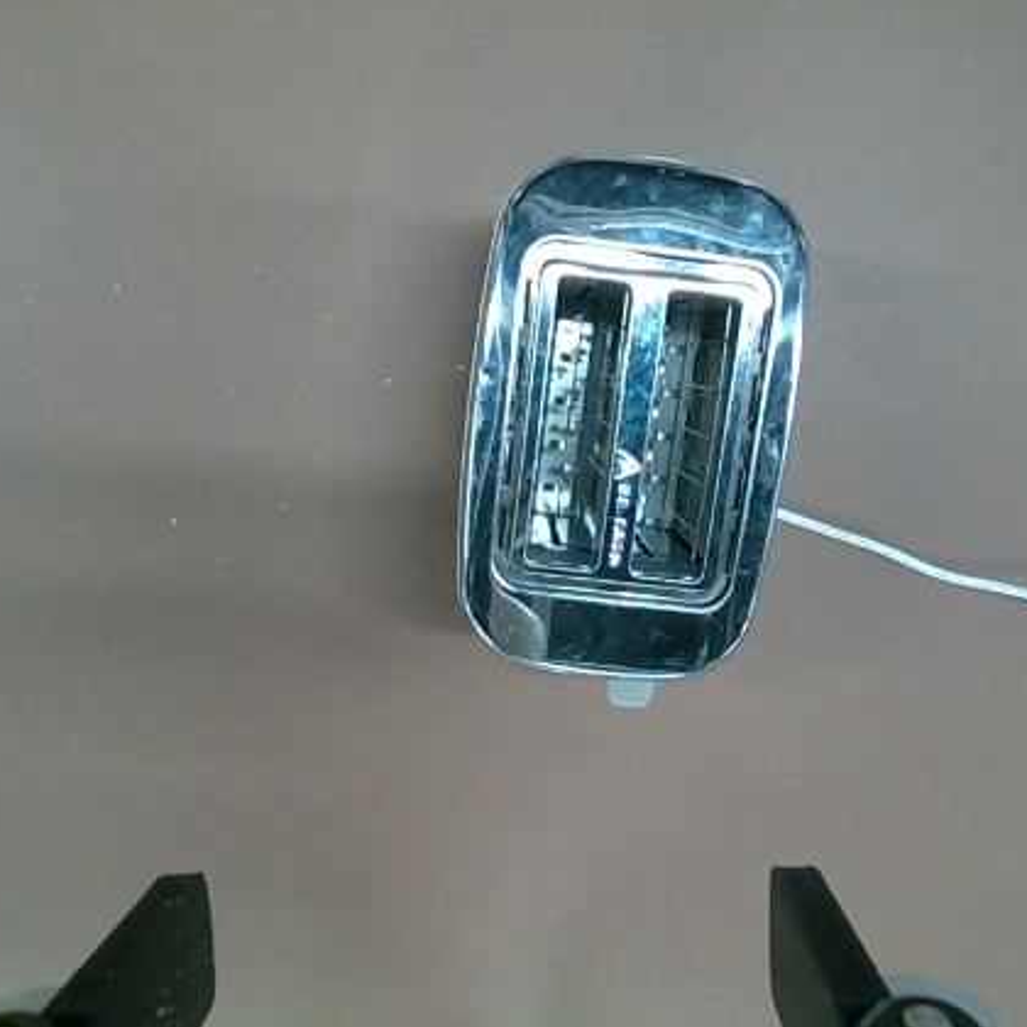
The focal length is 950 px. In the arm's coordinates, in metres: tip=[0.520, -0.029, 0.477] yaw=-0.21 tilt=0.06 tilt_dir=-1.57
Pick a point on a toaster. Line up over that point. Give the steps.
Toaster: at (634, 478)
Going straight down, the gripper lands at: (517, 557)
Gap right in the image ~ 0.056 m
Gap up in the image ~ 0.038 m
Image right, in the arm's axes = (cos(yaw), sin(yaw)) = (cos(-0.21), sin(-0.21)) = (0.978, -0.208)
Image up, in the arm's axes = (-sin(yaw), cos(yaw)) = (0.208, 0.978)
Move = gap right * image right + gap up * image up = 0.056 * (0.978, -0.208) + 0.038 * (0.208, 0.978) = (0.063, 0.026) m
New position = tip + move = (0.520, -0.029) + (0.063, 0.026) = (0.583, -0.003) m
Distance to move = sqrt(0.063**2 + 0.026**2) = 0.068 m
Lined up before moving (within 0.02 m)? 0.068 >= 0.02, so no
